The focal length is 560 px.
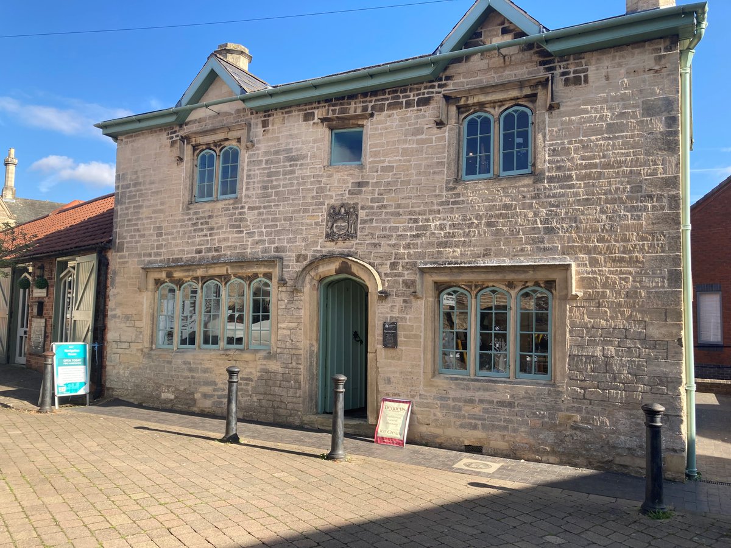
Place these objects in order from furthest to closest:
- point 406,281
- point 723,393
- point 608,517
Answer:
point 723,393 → point 406,281 → point 608,517

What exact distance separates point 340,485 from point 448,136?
217 inches

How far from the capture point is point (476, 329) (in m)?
8.51

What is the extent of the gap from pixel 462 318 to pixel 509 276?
1.02 meters

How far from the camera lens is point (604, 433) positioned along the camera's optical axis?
7.42 meters

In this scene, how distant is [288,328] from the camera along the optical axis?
32.5 ft

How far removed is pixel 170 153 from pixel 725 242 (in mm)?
17239

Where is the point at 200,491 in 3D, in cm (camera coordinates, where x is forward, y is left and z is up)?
(590, 175, -230)

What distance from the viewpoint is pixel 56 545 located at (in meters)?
4.41

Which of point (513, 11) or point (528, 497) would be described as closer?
point (528, 497)

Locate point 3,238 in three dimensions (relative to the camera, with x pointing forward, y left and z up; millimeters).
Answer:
(17188, 11165, 1099)

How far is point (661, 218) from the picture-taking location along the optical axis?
7.39m

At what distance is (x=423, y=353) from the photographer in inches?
343

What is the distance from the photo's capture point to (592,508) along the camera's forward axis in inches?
233

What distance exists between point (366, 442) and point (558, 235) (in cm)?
426

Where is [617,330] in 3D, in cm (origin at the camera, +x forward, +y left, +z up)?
(750, -340, -76)

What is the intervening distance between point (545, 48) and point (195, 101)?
7.06m

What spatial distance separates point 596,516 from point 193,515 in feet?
13.0

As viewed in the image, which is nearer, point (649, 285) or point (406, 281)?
point (649, 285)

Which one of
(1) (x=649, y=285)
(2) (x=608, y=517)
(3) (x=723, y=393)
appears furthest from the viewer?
(3) (x=723, y=393)

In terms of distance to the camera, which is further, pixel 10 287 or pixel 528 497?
pixel 10 287

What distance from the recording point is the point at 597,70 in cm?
793

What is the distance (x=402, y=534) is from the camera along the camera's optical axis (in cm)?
492
